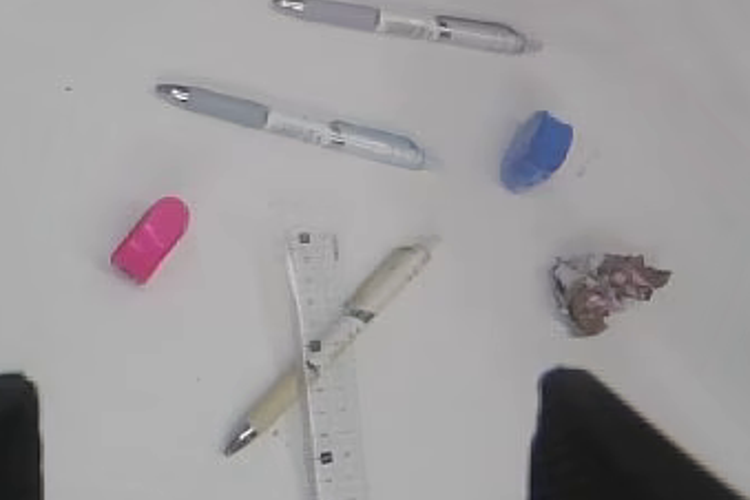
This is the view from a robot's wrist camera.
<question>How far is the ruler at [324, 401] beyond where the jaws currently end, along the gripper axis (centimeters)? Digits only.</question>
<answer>32.3</answer>
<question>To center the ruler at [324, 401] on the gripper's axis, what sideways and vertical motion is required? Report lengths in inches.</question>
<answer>right 0.8; down 8.2</answer>
